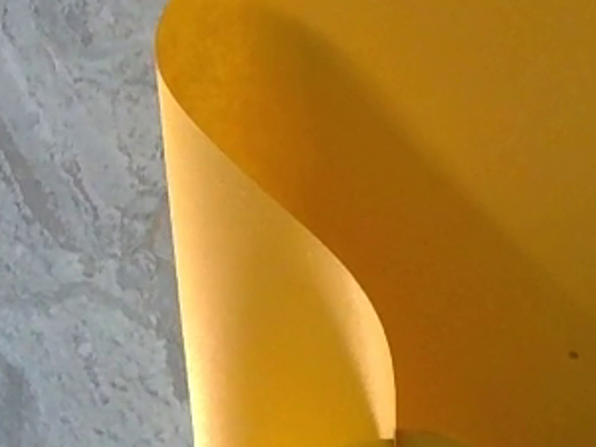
1. Compare the depth of pixel [40, 10] and pixel [262, 218]; which is closer to the camera?
Pixel [262, 218].
